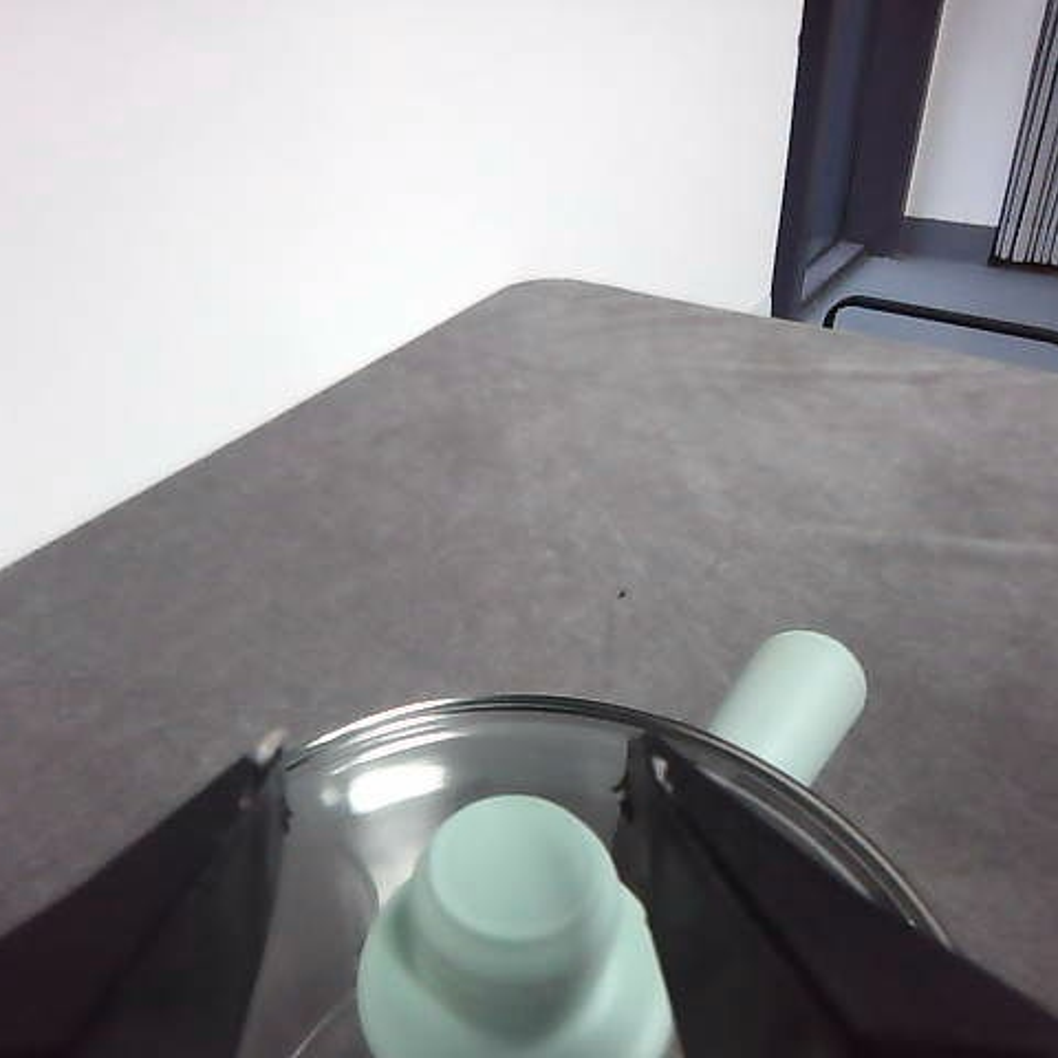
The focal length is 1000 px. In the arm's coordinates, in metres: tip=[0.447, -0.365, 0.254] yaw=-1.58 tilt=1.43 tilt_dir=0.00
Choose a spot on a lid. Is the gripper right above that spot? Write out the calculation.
Lid: pixel (375, 783)
Going straight down, the gripper lands at: (491, 963)
Offset right in the picture ≈ -0.028 m
Offset up in the picture ≈ 0.081 m
Picture right, in the arm's axes = (cos(yaw), sin(yaw)) = (cos(-1.58), sin(-1.58)) = (-0.009, -1.000)
Picture up, in the arm's axes = (-sin(yaw), cos(yaw)) = (1.000, -0.009)
Move = offset right × picture right + offset up × picture up = -0.028 × (-0.009, -1.000) + 0.081 × (1.000, -0.009) = (0.081, 0.027) m
Goal = tip + move = (0.447, -0.365) + (0.081, 0.027) = (0.528, -0.338) m
Distance to move = √(0.081² + 0.027²) = 0.085 m
Lined up (within 0.02 m)? 0.085 ≥ 0.02, so no
